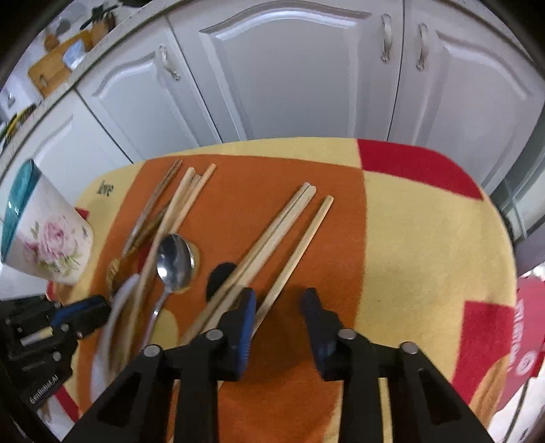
### What is the distance between the camera and the surface at (x=442, y=172)? Answer in inches. Digits only.
5.7

### What is the distance between the camera and the surface at (x=193, y=329)? Answer in inches. Digits only.
4.9

### What is the distance between the camera and the surface at (x=245, y=231)? Answer in inches. Digits only.
6.1

### What is the distance between the camera and the surface at (x=216, y=110)? Answer in inches. Digits only.
17.5

### What is the distance between the camera and the surface at (x=240, y=268)? Answer in inches. Digits only.
5.4

### What is the distance between the camera and the surface at (x=305, y=145)? Answer in inches. Digits only.
7.2

### Camera-to-surface at (x=142, y=111) range? Answer in inches. Digits only.
17.5

